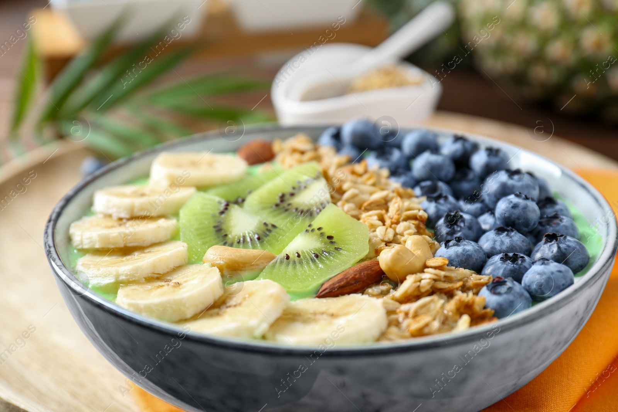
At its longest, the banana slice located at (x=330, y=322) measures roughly 31mm.
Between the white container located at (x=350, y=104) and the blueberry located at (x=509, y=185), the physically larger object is the white container.
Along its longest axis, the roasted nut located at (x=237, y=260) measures 22mm.
